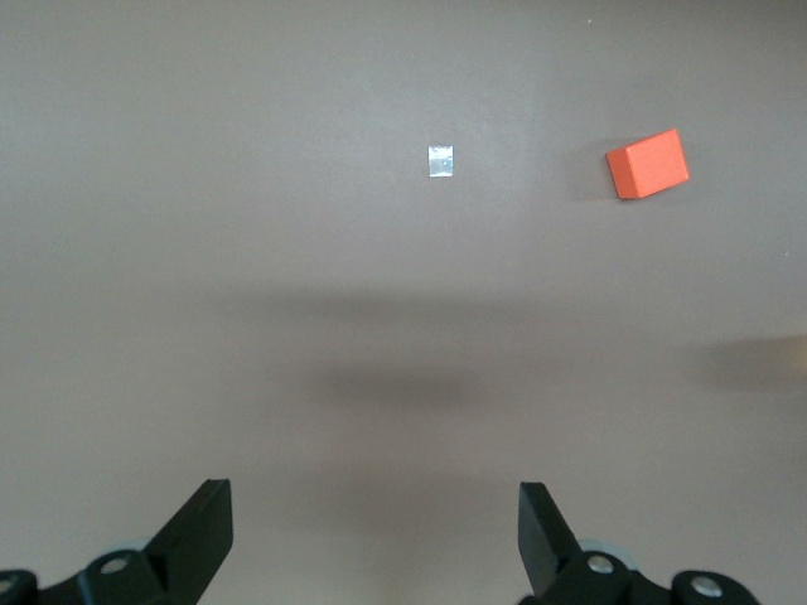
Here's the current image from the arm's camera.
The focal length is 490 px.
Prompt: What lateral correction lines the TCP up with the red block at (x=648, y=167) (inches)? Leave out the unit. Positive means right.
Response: 9.2

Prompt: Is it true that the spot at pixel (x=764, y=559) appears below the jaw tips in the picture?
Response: yes

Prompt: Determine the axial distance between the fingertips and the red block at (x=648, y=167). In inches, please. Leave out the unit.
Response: 12.0

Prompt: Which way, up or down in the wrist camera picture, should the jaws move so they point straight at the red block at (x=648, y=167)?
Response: up

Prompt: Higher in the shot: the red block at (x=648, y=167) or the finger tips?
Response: the red block at (x=648, y=167)

